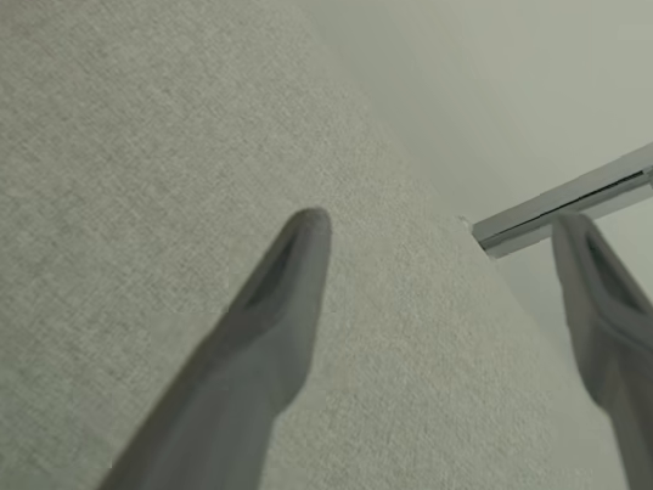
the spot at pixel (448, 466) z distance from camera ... 286 millimeters.
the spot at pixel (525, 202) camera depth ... 738 millimeters.
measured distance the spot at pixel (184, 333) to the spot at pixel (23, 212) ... 59 millimeters.
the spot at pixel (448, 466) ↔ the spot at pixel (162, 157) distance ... 187 millimeters.
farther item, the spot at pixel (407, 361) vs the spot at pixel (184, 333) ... The spot at pixel (407, 361).
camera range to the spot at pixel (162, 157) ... 235 millimeters.
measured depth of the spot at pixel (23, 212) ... 189 millimeters.
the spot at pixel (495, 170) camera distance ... 722 millimeters.
